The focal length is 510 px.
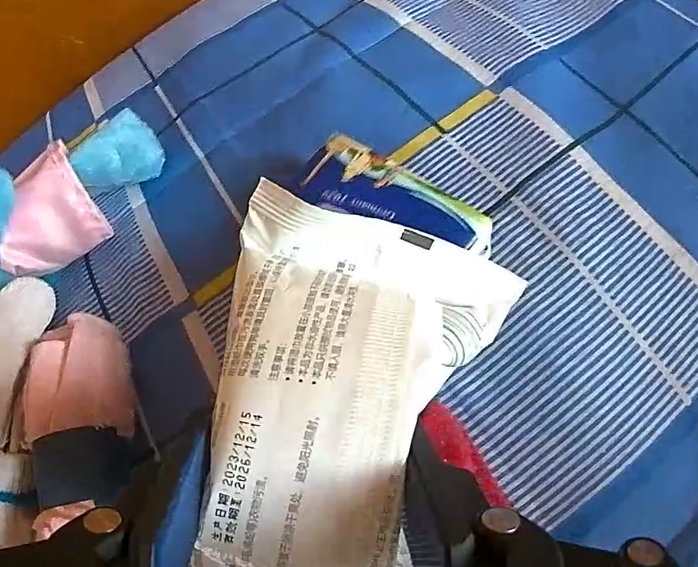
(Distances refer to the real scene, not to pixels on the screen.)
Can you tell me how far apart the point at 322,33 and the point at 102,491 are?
0.839 feet

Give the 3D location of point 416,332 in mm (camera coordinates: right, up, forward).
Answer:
(15, -11, 108)

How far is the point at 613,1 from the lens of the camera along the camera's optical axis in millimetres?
231

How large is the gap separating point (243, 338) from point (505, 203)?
129 millimetres

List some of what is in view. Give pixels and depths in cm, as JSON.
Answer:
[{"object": "white wipes pack", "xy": [334, 389], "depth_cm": 10.1}, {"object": "blue plaid bedsheet", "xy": [679, 176], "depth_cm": 18.0}]

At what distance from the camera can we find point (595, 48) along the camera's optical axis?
0.717ft

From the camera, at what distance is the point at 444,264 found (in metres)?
0.120

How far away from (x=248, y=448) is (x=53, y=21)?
346 millimetres

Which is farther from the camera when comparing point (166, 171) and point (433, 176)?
point (166, 171)

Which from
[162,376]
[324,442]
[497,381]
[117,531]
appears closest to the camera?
[117,531]

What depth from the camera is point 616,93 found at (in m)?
0.205

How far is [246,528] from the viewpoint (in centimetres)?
9.0

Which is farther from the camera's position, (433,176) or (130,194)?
(130,194)

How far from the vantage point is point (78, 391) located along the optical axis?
0.158m

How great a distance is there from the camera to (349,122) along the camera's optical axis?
9.05 inches

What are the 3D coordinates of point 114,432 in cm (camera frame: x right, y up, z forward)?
(-8.6, -5.6, 16.7)

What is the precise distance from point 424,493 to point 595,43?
0.793 ft

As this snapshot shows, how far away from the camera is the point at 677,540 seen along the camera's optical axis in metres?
0.124
